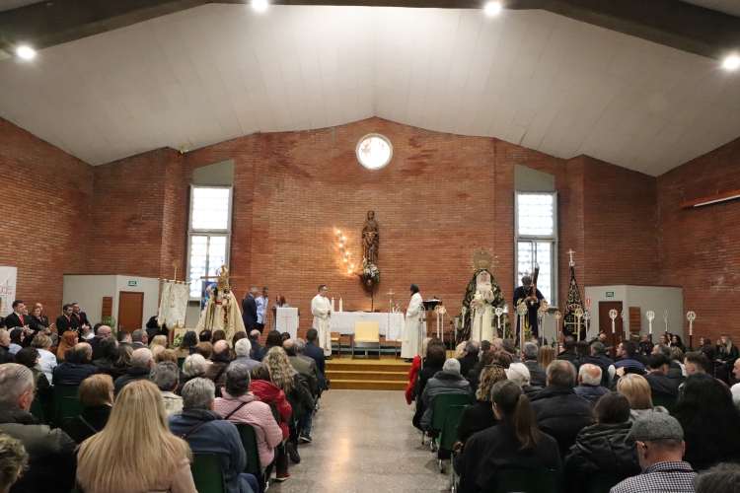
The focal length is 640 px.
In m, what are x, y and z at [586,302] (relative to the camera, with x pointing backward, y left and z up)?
(-15.60, -5.24, -1.35)

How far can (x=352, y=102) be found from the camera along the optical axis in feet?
53.2

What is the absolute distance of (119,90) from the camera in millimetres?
12875

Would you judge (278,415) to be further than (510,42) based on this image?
No

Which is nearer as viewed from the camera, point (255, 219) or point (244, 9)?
point (244, 9)

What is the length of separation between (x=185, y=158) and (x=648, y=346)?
38.9ft

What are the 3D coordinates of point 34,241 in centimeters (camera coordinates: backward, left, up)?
(-1395, 727, 12)

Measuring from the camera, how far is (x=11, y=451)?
2105 millimetres

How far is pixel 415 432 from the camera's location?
8.48m

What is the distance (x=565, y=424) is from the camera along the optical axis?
4211mm

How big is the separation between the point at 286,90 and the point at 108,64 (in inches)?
163

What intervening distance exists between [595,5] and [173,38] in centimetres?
730

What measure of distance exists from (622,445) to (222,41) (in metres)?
11.0

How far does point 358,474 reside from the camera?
6.32 metres

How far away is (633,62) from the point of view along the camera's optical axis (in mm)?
11641

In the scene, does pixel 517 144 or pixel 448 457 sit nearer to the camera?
pixel 448 457

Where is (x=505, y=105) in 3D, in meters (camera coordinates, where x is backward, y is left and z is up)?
(-14.73, -3.10, 3.24)

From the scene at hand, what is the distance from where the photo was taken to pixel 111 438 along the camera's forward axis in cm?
261

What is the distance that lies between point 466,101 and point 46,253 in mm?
10123

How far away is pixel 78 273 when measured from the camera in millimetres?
15078

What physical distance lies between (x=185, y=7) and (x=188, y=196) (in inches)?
286

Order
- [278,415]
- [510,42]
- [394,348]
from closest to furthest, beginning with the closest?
[278,415], [510,42], [394,348]

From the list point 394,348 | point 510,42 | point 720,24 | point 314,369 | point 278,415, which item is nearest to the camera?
point 278,415
